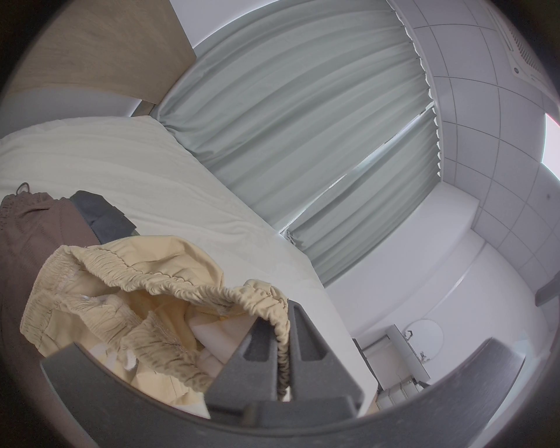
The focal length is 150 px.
The camera's distance to the spot at pixel [264, 206] comes out to 129.8 centimeters.
The camera's distance to the spot at pixel [346, 355] comes out to 64.4 centimeters.
The camera's distance to the spot at pixel [223, 120] comes out to 84.9 centimeters.
The camera's distance to the spot at pixel [160, 138] comes out to 62.0 centimeters.
The camera's distance to the spot at pixel [153, 158] comes out to 47.9 centimeters.
The camera's distance to the spot at pixel [190, 164] comes out to 78.0 centimeters.
